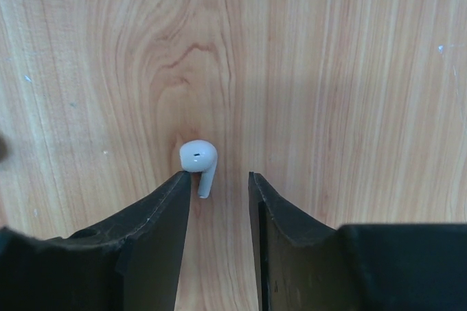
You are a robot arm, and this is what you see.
In this picture, how far from the camera is the white earbud at (197, 151) (centimeters)?
14.5 centimetres.
